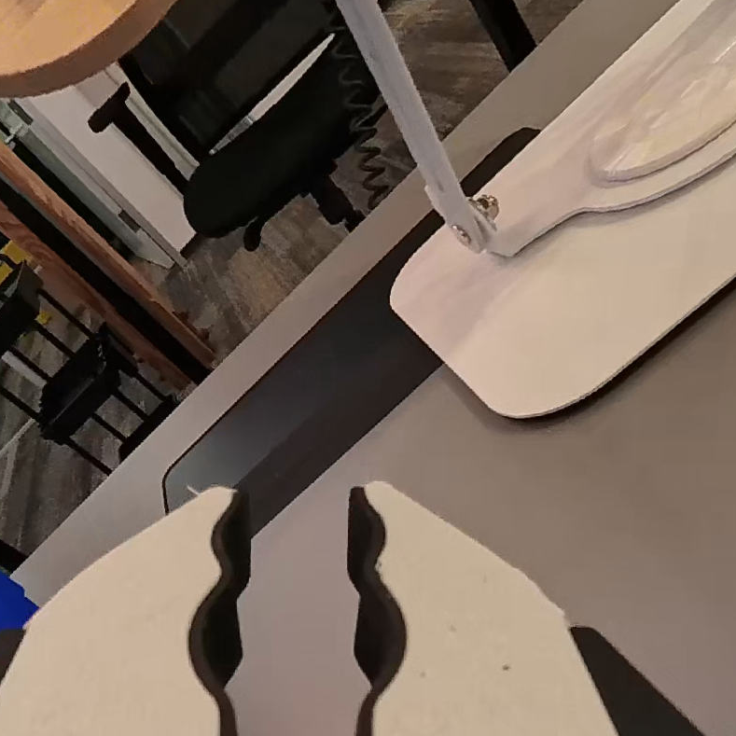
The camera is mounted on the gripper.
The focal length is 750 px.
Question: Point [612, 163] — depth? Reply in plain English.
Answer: The distance between the camera and point [612, 163] comes out to 30.5 cm.

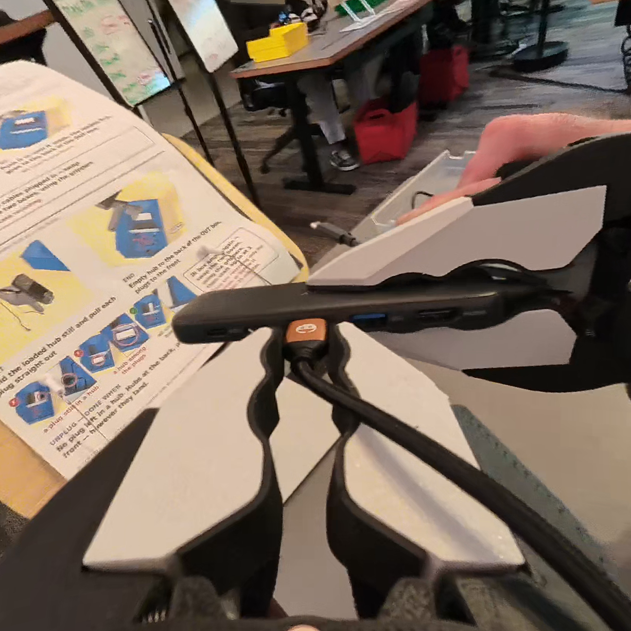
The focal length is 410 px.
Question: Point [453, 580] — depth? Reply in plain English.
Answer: The distance between the camera and point [453, 580] comes out to 5.7 cm.

